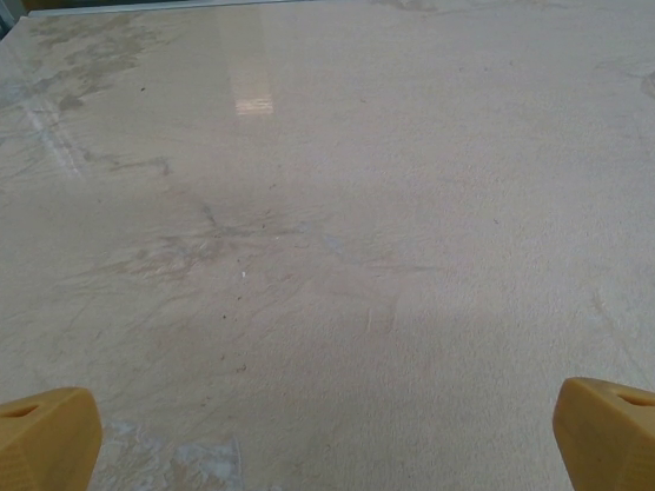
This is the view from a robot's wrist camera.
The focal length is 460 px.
**The surface at (x=464, y=4) vs the surface at (x=434, y=57): is the first one farther from the camera?**
Yes.

**What is the true 3D distance from the surface at (x=464, y=4) to the surface at (x=445, y=415) in cm? Reply in plain English.**
About 31.9 cm.

**Can you tell how far the surface at (x=530, y=123) is from the camera in cm? Reply in plain English.**
The depth is 25.8 cm.

**the camera and the surface at (x=222, y=61) less than 70 cm apart?**
Yes.

**Figure out whether the surface at (x=92, y=131) or the surface at (x=445, y=415) is nearer the camera. Reply in plain English.**
The surface at (x=445, y=415) is closer to the camera.

**the depth at the surface at (x=52, y=383) in cm? Reply in plain English.**
Roughly 17.3 cm.

